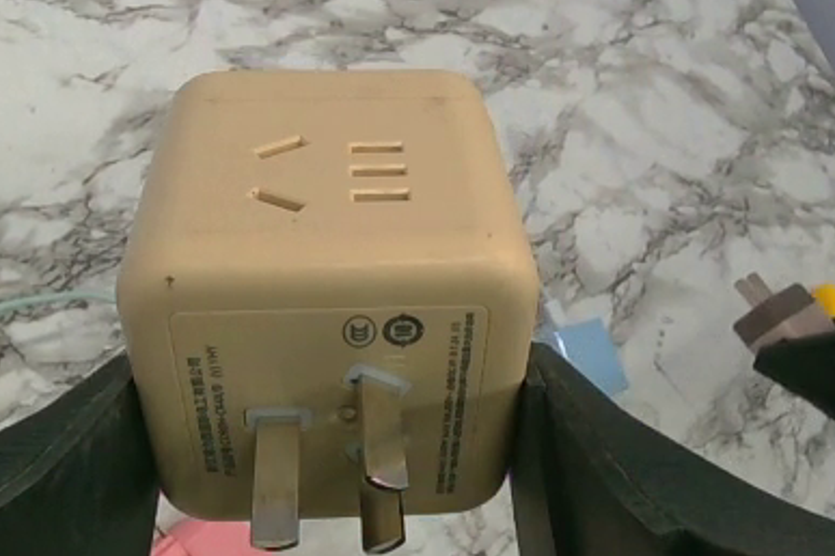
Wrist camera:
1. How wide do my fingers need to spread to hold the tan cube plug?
5.5 cm
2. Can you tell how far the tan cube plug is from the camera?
10.8 cm
